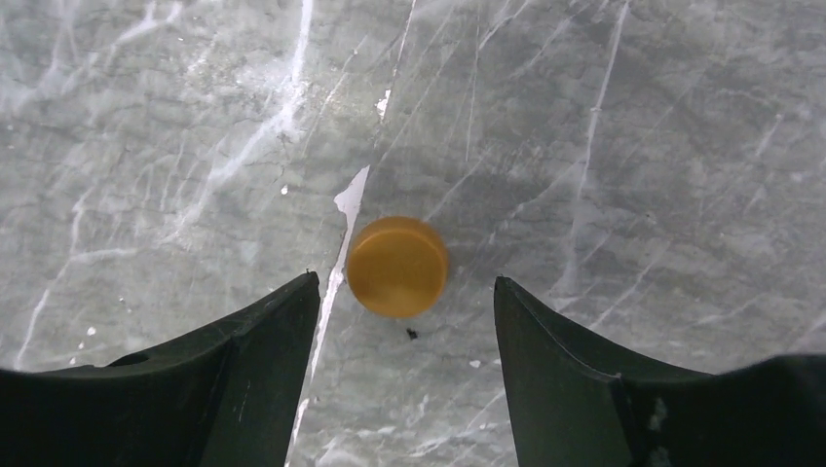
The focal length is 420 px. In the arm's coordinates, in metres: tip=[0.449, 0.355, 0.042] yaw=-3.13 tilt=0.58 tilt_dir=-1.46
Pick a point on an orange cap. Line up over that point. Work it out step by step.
Orange cap: at (396, 262)
Spot straight below the gripper: (407, 270)
Gap right in the image: about -0.005 m
Gap up in the image: about 0.003 m
Image right, in the arm's axes = (cos(yaw), sin(yaw)) = (cos(-3.13), sin(-3.13)) = (-1.000, -0.012)
Image up, in the arm's axes = (-sin(yaw), cos(yaw)) = (0.012, -1.000)
Move = gap right * image right + gap up * image up = -0.005 * (-1.000, -0.012) + 0.003 * (0.012, -1.000) = (0.005, -0.003) m
Target = tip + move = (0.449, 0.355) + (0.005, -0.003) = (0.454, 0.352) m
Length of the move = sqrt(0.005^2 + (-0.003)^2) = 0.006 m
Lined up to begin with (within 0.02 m)? 0.006 < 0.02, so yes
